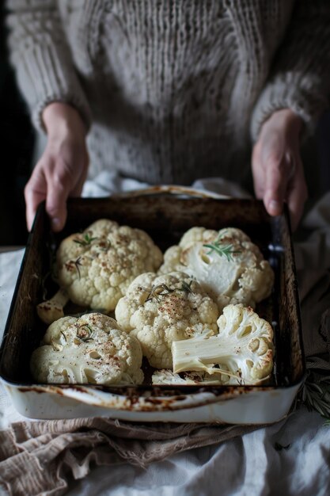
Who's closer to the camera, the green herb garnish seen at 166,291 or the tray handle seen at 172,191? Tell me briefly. The green herb garnish is the nearer one.
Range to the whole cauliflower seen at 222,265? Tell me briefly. Somewhere near 0.979 m.
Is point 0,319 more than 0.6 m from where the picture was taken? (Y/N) Y
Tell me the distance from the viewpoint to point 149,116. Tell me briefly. The depth is 1.276 m.
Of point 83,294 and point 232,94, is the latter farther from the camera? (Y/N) Y
